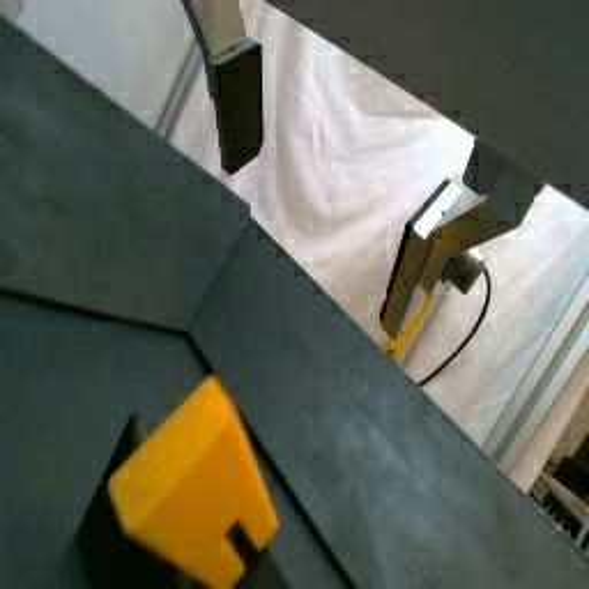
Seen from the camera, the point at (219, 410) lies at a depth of 0.153 metres.
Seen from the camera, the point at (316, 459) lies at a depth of 0.416 metres.
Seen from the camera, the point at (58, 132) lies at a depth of 0.386 metres.
